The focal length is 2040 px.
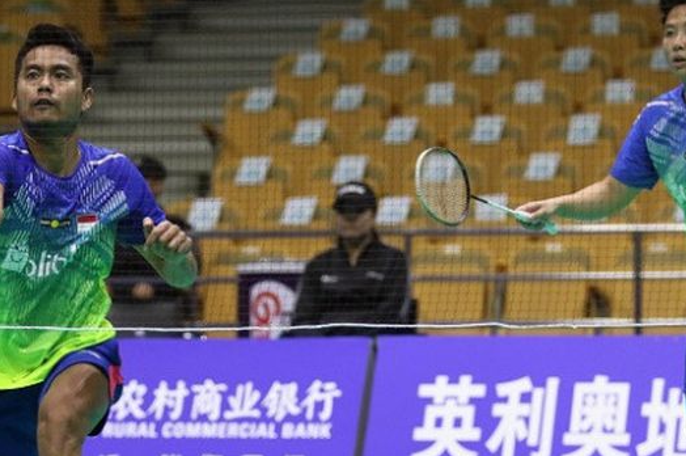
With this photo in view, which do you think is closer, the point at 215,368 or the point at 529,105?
the point at 215,368

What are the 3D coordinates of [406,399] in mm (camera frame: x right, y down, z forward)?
(303, 816, 9781)

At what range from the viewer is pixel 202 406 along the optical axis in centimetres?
998

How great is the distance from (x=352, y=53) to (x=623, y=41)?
74.2 inches

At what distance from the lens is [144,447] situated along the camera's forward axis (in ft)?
32.6

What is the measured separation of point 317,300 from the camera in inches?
410

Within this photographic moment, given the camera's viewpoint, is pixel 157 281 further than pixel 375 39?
No

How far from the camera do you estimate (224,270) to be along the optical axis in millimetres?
12313

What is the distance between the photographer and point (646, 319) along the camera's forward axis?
11.3 m

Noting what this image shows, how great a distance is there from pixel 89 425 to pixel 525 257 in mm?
5741

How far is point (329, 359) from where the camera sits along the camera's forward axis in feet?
32.6

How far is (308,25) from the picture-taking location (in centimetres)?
1230

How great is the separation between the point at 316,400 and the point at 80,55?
3417 mm

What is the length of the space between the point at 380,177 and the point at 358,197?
7.11 ft

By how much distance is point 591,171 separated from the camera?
1213 centimetres

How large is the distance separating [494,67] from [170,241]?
7059 mm

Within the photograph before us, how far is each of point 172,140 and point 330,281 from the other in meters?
1.68

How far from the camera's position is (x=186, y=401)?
32.9 feet

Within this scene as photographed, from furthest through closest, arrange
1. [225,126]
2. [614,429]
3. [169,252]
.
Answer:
[225,126], [614,429], [169,252]

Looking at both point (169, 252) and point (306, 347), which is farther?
point (306, 347)

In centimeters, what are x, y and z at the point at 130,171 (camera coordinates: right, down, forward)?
(-73, -20, 705)

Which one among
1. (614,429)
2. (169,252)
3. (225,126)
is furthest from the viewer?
(225,126)

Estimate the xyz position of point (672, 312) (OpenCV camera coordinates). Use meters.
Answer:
(1.82, 0.47, 11.34)
